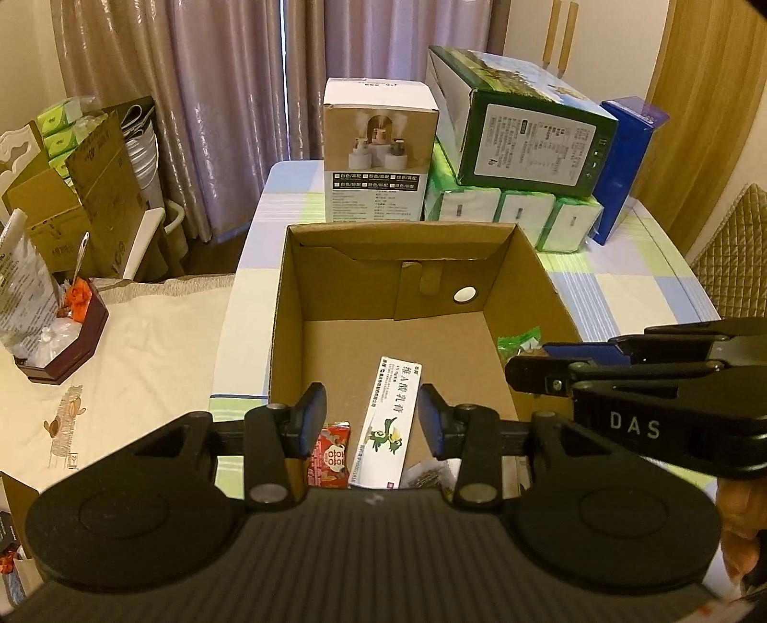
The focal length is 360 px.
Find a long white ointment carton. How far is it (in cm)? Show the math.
Position in the image: (386, 420)
Opposite edges: (366, 420), (411, 431)
Apparent size = √((411 − 366)² + (431 − 420)²) = 46 px
Real size ≈ 3.9 cm
Depth = focal length × real size ÷ apparent size = 360 × 3.9 ÷ 46 = 30.5 cm
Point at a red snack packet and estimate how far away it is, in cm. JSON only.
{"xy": [331, 455], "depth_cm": 27.8}
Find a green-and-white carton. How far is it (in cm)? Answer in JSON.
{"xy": [523, 134], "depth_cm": 35.7}
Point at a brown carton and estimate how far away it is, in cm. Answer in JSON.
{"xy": [82, 192], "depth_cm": 64.2}
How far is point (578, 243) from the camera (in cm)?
47.8
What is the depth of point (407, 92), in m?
0.39
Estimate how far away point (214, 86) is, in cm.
111.7
